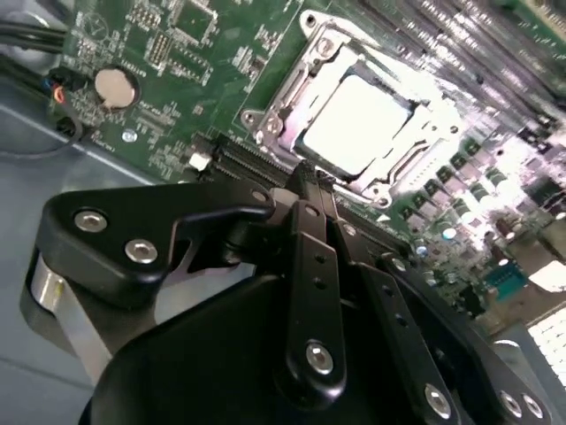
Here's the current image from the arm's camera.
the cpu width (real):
4.1 centimetres
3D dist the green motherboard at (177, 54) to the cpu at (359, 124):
9.7 centimetres
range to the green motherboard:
17.2 centimetres
